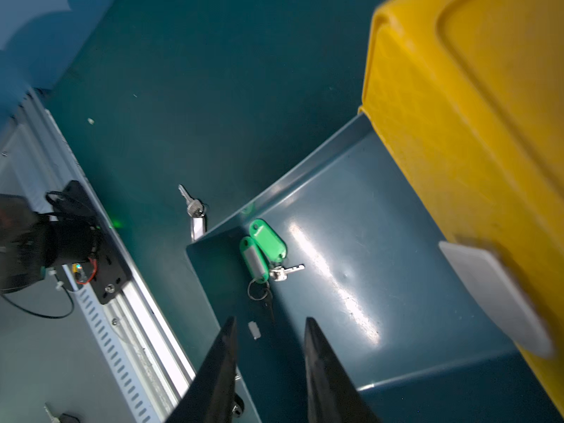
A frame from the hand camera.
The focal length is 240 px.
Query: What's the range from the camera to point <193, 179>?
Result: 13.2 inches
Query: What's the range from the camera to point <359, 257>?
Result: 9.7 inches
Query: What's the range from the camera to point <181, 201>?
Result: 13.4 inches
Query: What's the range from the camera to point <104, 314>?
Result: 14.5 inches
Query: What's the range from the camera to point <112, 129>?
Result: 14.6 inches
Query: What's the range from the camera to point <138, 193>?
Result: 14.1 inches
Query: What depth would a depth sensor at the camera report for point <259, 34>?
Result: 12.3 inches
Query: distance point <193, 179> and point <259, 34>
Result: 8.2 inches
